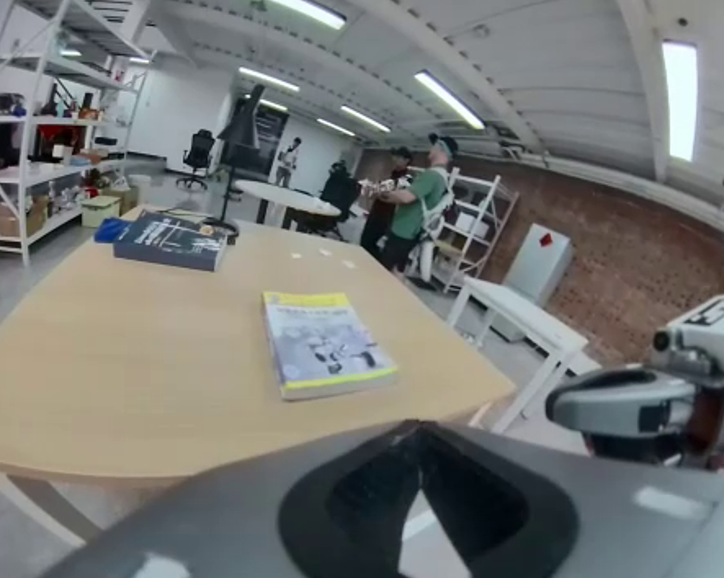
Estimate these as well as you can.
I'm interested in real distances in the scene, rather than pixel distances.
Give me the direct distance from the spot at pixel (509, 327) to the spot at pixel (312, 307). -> ~312 cm
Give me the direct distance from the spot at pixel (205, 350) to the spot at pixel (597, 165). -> ~468 cm
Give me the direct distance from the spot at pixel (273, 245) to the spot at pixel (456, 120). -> ~450 cm
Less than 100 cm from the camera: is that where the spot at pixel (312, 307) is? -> yes
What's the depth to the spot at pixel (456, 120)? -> ~373 cm
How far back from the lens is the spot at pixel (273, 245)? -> ~86 cm
